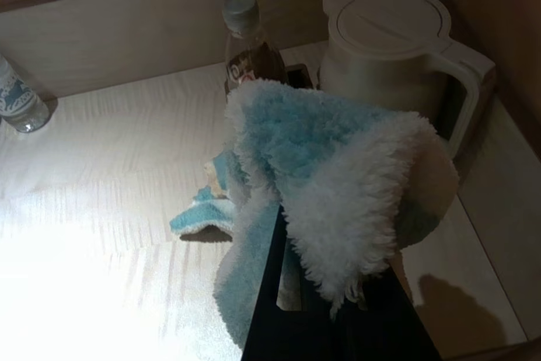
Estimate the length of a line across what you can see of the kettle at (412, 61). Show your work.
True size: about 16.6 cm
Endpoints: (329, 18), (486, 100)
Size in pixels = sqrt((486 - 329)^2 + (100 - 18)^2) = 177 px
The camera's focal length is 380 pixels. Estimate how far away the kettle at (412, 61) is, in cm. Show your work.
Distance = focal length * true size / size in pixels = 380 * 16.6 / 177 = 35.6 cm
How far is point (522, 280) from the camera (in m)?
0.369
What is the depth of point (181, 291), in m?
0.445
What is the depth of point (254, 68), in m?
0.359
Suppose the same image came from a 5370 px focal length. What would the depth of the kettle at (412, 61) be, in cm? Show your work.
Distance = focal length * true size / size in pixels = 5370 * 16.6 / 177 = 503.6 cm
